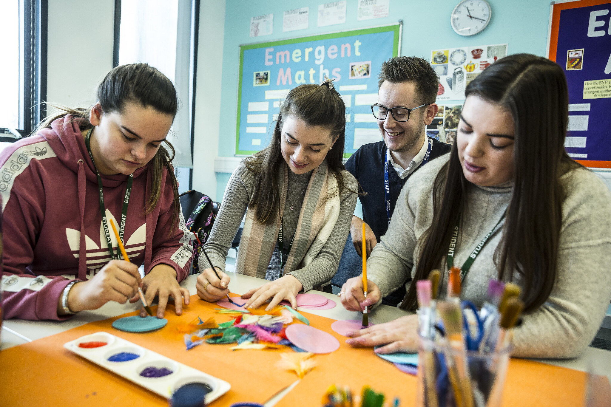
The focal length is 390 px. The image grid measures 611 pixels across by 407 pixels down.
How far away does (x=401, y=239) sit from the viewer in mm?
1239

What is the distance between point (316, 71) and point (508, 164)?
2.77 meters

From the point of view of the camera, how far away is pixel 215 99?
4.02 m

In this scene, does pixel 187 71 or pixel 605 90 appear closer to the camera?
pixel 605 90

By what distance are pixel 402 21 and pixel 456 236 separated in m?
2.52

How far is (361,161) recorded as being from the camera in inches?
83.5

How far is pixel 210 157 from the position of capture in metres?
4.03

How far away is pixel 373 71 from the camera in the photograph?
3188 mm

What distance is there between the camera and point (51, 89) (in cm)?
260

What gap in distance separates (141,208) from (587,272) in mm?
1248

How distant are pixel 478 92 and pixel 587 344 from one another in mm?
614

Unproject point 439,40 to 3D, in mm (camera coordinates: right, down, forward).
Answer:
(1008, -1229, 2914)

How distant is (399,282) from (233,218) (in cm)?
70

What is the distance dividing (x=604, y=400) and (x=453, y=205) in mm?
659

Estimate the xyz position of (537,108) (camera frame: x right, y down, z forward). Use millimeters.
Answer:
(518, -213, 866)

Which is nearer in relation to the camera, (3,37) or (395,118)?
(395,118)

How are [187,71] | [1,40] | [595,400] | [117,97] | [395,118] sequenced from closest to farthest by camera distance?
[595,400], [117,97], [395,118], [1,40], [187,71]

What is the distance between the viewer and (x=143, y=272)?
4.93 feet

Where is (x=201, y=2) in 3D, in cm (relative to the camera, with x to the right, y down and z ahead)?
(-102, -197, 380)

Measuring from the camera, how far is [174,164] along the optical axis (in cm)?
365

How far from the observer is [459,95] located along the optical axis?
285 centimetres

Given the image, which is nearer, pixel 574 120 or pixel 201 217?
pixel 201 217

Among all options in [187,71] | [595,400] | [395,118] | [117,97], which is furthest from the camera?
[187,71]
